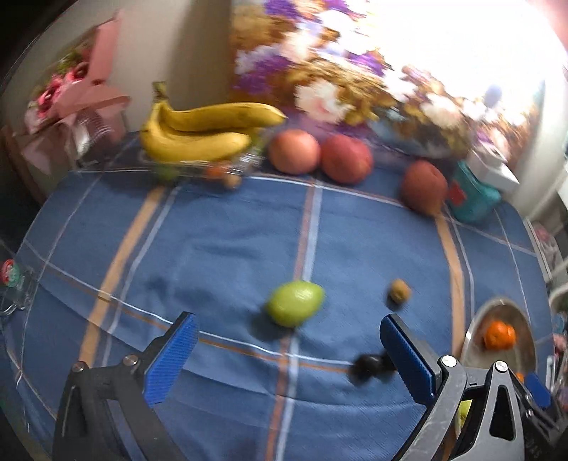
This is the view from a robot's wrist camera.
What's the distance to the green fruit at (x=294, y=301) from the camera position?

around 18.0 cm

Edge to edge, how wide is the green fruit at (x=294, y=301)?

around 4.9 cm

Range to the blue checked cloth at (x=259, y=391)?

around 16.2 cm

